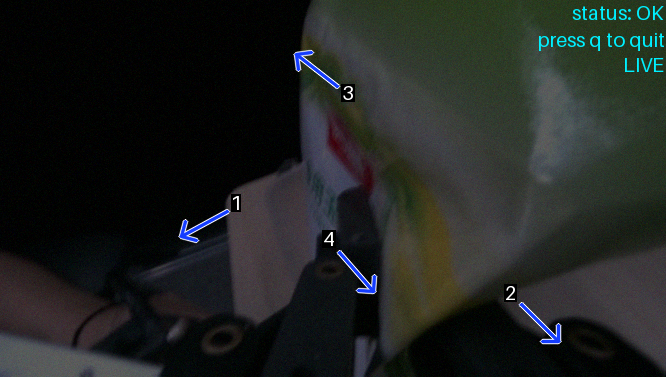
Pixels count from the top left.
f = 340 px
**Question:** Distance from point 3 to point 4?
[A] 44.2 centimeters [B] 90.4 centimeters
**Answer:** [B]

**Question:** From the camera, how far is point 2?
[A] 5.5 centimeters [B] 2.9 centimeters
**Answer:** [A]

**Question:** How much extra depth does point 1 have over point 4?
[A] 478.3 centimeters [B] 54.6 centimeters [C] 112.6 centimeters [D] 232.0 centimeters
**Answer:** [C]

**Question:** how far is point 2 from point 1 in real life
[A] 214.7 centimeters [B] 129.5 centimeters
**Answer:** [B]

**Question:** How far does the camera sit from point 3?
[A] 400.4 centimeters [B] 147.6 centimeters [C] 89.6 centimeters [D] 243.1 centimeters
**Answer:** [C]

